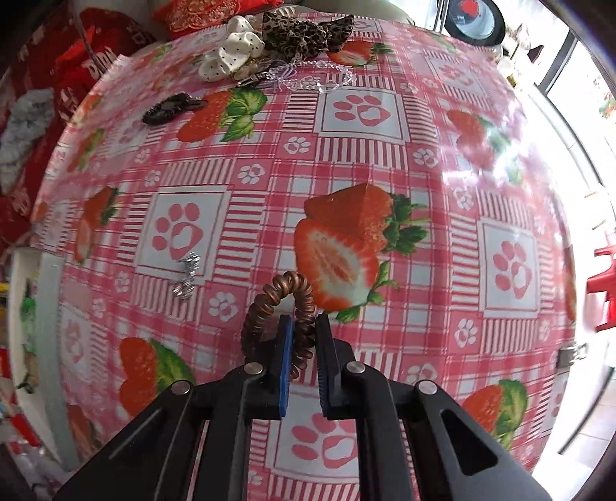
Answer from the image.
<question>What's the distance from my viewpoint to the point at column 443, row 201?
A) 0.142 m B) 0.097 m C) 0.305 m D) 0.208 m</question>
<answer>A)</answer>
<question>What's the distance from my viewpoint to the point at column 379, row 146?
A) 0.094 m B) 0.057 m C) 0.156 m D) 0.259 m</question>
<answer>C)</answer>
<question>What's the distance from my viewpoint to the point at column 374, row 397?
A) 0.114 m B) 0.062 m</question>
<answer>B)</answer>
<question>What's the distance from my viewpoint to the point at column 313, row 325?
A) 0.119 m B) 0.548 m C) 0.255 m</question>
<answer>A)</answer>
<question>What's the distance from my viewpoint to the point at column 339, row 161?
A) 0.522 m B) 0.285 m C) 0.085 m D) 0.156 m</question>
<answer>D)</answer>
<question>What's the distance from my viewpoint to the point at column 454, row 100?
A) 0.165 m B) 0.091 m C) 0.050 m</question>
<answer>A)</answer>
